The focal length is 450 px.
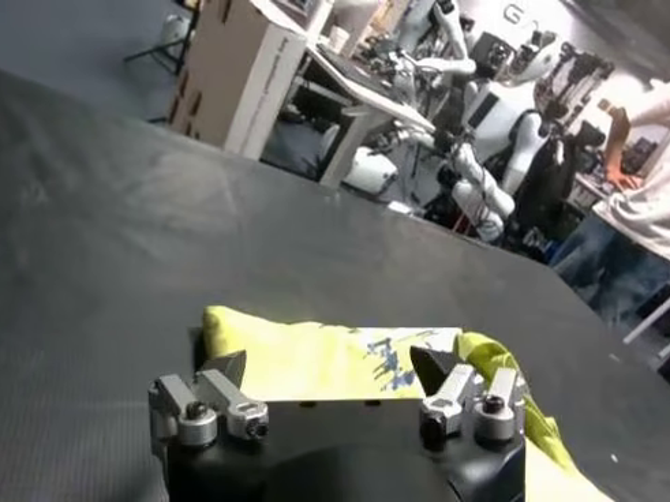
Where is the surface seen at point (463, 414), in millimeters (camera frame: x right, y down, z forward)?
(48, 62, 172)

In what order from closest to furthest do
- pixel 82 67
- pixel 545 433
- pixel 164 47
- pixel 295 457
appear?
pixel 295 457
pixel 545 433
pixel 82 67
pixel 164 47

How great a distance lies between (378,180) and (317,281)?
2662 mm

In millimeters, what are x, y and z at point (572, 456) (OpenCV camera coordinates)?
(219, 189, 421)

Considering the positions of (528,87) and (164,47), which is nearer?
(528,87)

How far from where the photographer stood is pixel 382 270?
1.697 feet

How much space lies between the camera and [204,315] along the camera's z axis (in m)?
0.298

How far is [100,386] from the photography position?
0.239m

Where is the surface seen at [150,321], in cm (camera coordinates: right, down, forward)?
(-12.3, 4.7, 29.2)

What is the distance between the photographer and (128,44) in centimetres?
317.2

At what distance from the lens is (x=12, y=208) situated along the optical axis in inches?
12.08

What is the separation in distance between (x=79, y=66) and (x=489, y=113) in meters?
2.239

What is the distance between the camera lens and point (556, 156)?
7.649 ft

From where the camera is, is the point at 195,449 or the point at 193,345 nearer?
the point at 195,449

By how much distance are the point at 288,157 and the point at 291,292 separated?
8.914 feet

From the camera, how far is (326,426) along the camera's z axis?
6.17 inches

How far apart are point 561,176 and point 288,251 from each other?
305.1cm

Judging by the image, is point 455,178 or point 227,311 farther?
point 455,178

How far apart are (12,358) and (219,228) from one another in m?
0.216

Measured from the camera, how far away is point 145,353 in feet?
0.887

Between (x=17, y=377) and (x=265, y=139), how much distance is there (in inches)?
42.49

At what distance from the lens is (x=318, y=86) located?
159.60 inches

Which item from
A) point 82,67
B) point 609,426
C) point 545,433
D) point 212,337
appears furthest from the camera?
point 82,67
